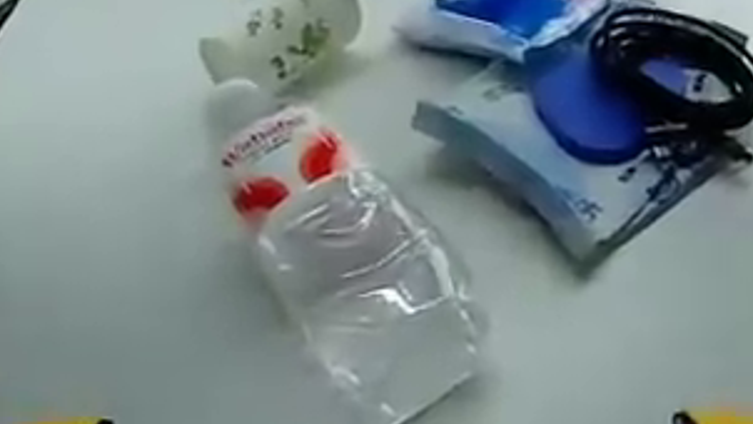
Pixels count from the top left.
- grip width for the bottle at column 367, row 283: 5 centimetres
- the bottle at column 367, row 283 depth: 16 centimetres
